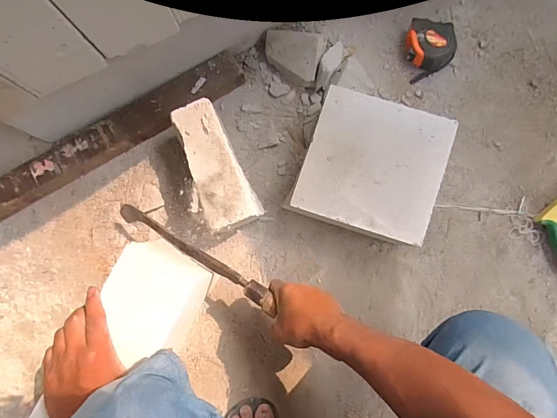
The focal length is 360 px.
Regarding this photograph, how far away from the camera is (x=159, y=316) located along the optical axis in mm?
481

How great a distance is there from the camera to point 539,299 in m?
0.626

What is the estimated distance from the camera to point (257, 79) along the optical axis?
657 mm

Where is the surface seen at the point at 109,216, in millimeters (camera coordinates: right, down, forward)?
(-305, 14, 647)

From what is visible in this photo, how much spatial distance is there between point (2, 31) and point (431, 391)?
1.708 feet

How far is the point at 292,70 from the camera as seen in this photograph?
0.624 meters

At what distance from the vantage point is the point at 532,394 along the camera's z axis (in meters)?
0.361

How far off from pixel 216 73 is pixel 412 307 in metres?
0.521

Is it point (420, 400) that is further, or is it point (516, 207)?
point (516, 207)

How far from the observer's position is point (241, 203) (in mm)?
546

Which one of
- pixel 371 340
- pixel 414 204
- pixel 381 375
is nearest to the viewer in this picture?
pixel 381 375

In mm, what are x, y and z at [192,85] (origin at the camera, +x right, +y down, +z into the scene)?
(-148, -213, 625)

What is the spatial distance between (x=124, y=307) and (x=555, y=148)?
74.5 centimetres

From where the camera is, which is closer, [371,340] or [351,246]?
[371,340]

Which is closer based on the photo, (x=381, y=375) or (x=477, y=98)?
(x=381, y=375)

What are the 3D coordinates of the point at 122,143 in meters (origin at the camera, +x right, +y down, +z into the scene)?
(-0.270, -0.113, 0.620)

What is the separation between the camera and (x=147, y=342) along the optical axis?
18.52 inches

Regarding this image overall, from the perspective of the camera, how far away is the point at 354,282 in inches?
24.79

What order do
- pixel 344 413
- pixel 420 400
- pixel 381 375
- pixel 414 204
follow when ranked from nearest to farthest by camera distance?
pixel 420 400, pixel 381 375, pixel 414 204, pixel 344 413

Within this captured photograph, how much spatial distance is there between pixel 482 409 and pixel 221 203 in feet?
1.281

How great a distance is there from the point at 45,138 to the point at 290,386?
612 mm

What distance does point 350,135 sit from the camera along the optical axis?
550 millimetres

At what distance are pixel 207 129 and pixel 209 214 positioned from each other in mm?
130
